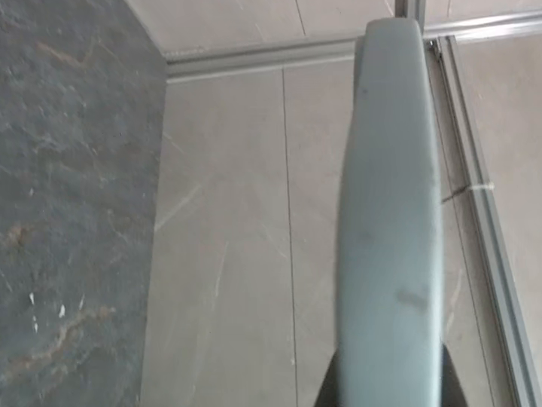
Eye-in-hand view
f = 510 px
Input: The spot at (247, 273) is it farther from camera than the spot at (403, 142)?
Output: Yep.
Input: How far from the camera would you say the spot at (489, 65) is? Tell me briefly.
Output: Looking through the camera, the spot at (489, 65) is about 79.7 cm away.
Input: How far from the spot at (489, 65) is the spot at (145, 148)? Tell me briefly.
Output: Measured point to point, the spot at (145, 148) and the spot at (489, 65) are 56.1 cm apart.
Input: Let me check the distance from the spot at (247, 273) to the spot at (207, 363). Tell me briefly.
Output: Measured point to point, the spot at (247, 273) and the spot at (207, 363) are 11.7 cm apart.
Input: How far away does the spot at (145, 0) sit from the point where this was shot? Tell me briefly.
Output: The range from the camera to the spot at (145, 0) is 77.0 cm.
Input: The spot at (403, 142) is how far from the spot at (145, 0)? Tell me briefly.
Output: The spot at (403, 142) lies at a distance from the spot at (145, 0) of about 78.0 cm.
